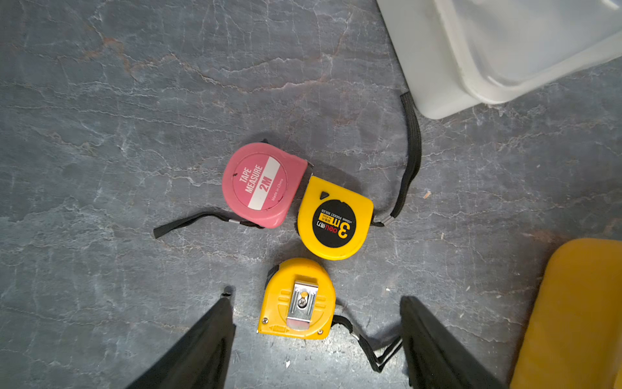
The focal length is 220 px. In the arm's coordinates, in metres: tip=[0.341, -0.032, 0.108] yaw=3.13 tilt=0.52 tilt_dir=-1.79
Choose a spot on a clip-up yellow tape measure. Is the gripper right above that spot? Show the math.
Clip-up yellow tape measure: pixel (295, 300)
Spot straight below the gripper: (302, 259)
Error right in the picture ≈ -0.006 m
Error up in the picture ≈ -0.027 m
Picture right, in the arm's axes = (cos(yaw), sin(yaw)) = (cos(3.13), sin(3.13)) = (-1.000, 0.012)
Picture up, in the arm's axes = (-sin(yaw), cos(yaw)) = (-0.012, -1.000)
Move = error right × picture right + error up × picture up = -0.006 × (-1.000, 0.012) + (-0.027) × (-0.012, -1.000) = (0.006, 0.027) m
Target = tip + move = (0.341, -0.032) + (0.006, 0.027) = (0.347, -0.005) m
Distance to move = √(0.006² + 0.027²) = 0.028 m
Lined up (within 0.02 m)? 0.028 ≥ 0.02, so no
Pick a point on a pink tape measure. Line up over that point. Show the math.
Pink tape measure: pixel (260, 184)
Spot straight below the gripper: (302, 259)
Error right in the picture ≈ -0.034 m
Error up in the picture ≈ 0.057 m
Picture right, in the arm's axes = (cos(yaw), sin(yaw)) = (cos(3.13), sin(3.13)) = (-1.000, 0.012)
Picture up, in the arm's axes = (-sin(yaw), cos(yaw)) = (-0.012, -1.000)
Move = error right × picture right + error up × picture up = -0.034 × (-1.000, 0.012) + 0.057 × (-0.012, -1.000) = (0.033, -0.057) m
Target = tip + move = (0.341, -0.032) + (0.033, -0.057) = (0.374, -0.089) m
Distance to move = √(0.033² + (-0.057)²) = 0.066 m
Lined up before the move (within 0.02 m)? 0.066 ≥ 0.02, so no
